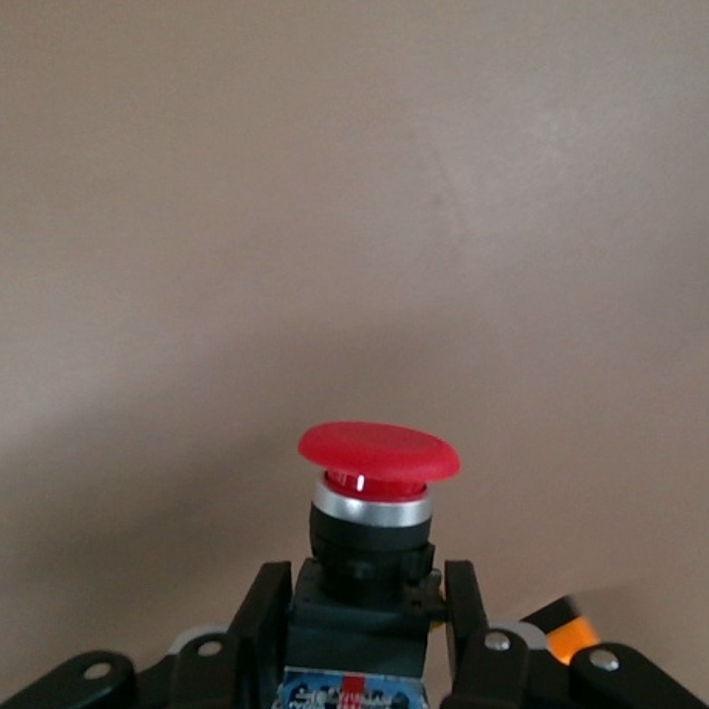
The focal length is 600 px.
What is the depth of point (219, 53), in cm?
39.4
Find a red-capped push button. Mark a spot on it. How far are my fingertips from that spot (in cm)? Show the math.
Where the fingertips would meet: at (366, 592), depth ≈ 16.4 cm
Red-capped push button: at (380, 463), depth ≈ 13.5 cm
Forward = object depth - fingertip depth = 13.5 - 16.4 = -2.9 cm
Right of the fingertips ≈ 0.5 cm
Down from the fingertips ≈ -4.0 cm
Straight-line distance = sqrt(forward^2 + right^2 + down^2) = sqrt((-2.9)^2 + 0.5^2 + (-4.0)^2) = 5.0 cm
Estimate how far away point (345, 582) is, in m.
0.138
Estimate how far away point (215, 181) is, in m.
0.409
